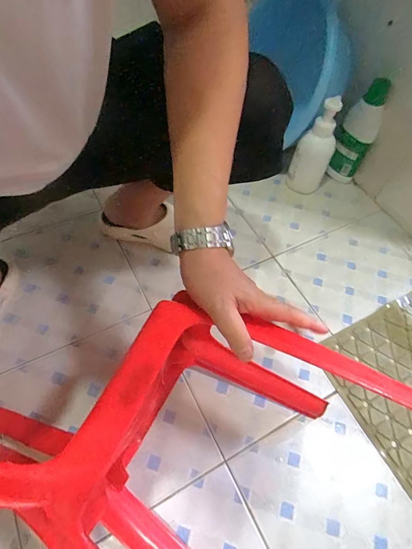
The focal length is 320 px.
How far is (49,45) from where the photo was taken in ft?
0.711

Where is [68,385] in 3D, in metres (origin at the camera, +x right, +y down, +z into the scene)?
(-0.241, 0.196, 0.559)

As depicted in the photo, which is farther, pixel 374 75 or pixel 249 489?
pixel 374 75

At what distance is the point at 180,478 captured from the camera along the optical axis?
494 mm

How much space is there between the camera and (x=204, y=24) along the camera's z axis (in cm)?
27.2

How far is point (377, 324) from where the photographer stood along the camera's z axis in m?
0.651

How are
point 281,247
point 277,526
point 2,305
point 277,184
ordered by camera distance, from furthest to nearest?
1. point 277,184
2. point 281,247
3. point 2,305
4. point 277,526

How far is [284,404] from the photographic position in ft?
1.828

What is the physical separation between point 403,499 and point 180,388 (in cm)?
39.1

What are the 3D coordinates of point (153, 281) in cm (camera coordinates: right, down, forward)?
(-11.0, 1.5, 67.3)

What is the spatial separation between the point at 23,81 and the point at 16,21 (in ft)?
0.143

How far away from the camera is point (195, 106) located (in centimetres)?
29.8

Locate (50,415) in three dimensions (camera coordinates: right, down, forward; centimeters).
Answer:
(-25.7, 23.4, 52.6)

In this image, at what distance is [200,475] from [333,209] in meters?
0.673

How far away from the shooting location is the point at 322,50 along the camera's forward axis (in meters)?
0.691

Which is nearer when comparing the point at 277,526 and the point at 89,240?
the point at 277,526

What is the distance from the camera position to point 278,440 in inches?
21.05

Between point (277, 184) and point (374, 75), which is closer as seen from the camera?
point (374, 75)

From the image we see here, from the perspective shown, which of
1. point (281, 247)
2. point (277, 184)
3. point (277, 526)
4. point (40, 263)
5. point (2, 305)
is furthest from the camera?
point (277, 184)

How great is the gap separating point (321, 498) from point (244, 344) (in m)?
0.372

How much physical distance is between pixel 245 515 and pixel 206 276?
0.404 meters

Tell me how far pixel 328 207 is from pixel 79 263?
62.7cm

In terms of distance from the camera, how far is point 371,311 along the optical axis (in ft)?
2.204
